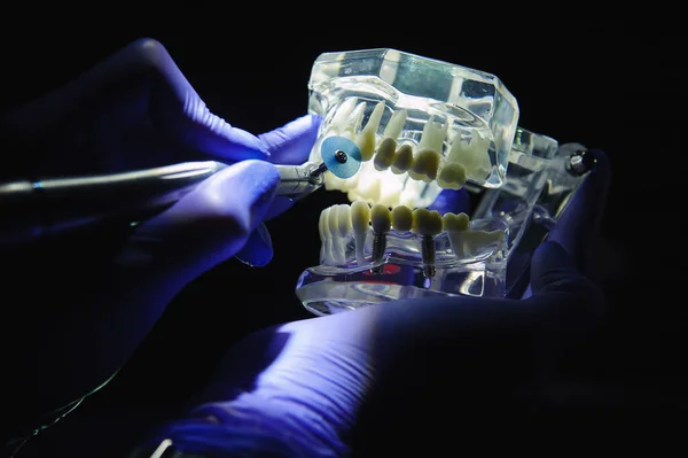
Input: Need depth of the point at 460,286 from the camera. Give it in cm.
Output: Around 26.6 cm.
Input: Need depth of the blue polishing disc from the camera. Give it in cm.
Output: Around 24.5 cm.
Input: Need depth of the teeth model base from the camera. Give it in cm.
Output: Around 26.6 cm.
Input: Need depth of the dental implant screw at pixel 428,255 from the camera. Give it in cm.
Output: Around 26.2 cm.
Input: Need depth of the transparent acrylic jaw model at pixel 413,171 from the camera. Give it in cm.
Output: Around 25.8 cm.
Input: Need depth of the point at 185,95 from the camera. Give it in cm.
Output: Around 24.3 cm.
Input: How far is the point at 161,63 from me, looking through this camera, in cm?
Output: Around 23.5 cm.
Input: Depth of the point at 72,313 from the viewer, in cm?
Output: 21.1 cm from the camera.
